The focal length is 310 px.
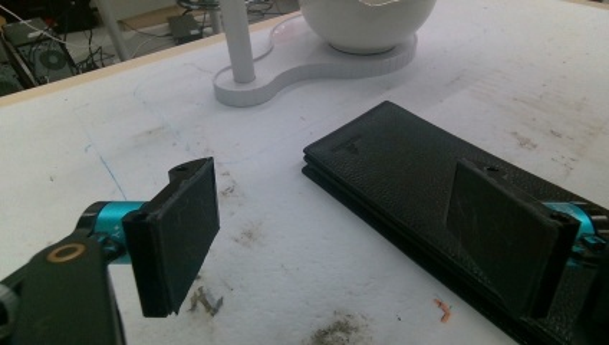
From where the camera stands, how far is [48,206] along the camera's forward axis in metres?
0.198

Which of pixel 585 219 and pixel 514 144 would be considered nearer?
pixel 585 219

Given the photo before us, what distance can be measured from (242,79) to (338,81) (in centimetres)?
9.4

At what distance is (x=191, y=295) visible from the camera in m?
0.155

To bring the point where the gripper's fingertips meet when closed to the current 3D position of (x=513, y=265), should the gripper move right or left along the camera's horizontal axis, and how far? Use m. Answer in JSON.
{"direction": "right", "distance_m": 0.041}

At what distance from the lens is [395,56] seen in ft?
1.041

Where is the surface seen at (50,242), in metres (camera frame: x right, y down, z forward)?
(-0.147, 0.040, 0.179)

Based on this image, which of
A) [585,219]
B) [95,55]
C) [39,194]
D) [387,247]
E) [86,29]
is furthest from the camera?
[86,29]

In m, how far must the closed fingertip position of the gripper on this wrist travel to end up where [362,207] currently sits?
0.081

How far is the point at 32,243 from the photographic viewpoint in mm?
178

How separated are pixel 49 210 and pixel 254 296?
148 mm

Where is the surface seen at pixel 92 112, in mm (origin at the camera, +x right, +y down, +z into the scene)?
(-190, -53, 277)

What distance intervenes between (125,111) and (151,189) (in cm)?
11.2

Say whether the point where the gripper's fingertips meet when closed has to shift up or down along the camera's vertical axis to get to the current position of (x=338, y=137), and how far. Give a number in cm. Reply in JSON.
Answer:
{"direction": "up", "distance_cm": 3.2}

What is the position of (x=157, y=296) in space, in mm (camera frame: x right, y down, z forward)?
(-33, 28, 70)

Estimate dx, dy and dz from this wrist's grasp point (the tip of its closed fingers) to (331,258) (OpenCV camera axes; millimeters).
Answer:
(5, 39, 56)

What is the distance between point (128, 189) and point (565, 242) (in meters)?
0.225

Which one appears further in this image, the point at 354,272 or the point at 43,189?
the point at 43,189

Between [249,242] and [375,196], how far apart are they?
0.077 metres

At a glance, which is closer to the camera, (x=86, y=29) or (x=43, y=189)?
(x=43, y=189)

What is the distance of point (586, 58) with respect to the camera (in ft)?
1.117

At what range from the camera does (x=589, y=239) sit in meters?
0.071

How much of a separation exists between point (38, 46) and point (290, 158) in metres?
1.502

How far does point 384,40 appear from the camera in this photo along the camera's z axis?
295 mm

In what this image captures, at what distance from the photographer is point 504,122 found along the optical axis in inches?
10.07

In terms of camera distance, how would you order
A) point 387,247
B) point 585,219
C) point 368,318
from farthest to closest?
point 387,247, point 368,318, point 585,219

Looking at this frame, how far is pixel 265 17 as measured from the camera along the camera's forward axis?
2.308 m
